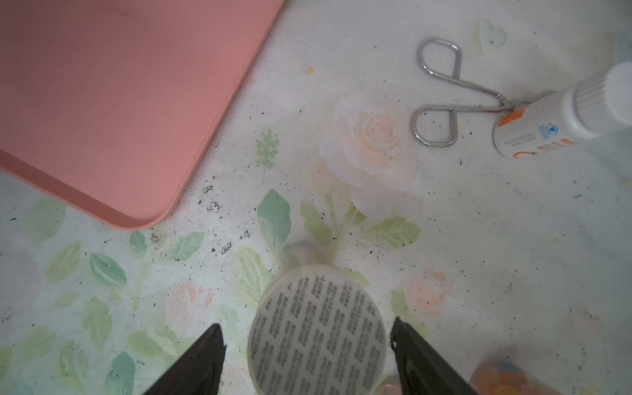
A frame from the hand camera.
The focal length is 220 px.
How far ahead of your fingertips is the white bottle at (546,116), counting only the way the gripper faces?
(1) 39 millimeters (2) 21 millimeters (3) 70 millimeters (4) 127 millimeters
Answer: (4)
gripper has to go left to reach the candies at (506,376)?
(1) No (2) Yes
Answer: (1)
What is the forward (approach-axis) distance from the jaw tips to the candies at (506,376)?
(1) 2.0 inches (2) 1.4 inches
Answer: (1)
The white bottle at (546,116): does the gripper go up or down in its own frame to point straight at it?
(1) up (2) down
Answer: (1)
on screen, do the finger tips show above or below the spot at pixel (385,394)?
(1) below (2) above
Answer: (2)
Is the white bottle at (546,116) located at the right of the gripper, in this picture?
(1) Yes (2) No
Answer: (1)
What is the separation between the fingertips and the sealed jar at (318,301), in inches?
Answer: 0.5 inches
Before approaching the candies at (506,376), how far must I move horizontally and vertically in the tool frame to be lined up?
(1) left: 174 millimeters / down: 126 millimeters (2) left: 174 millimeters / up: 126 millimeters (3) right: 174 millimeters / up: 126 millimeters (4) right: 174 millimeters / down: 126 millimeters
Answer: (4)
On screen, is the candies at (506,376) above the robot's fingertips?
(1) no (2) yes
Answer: (1)
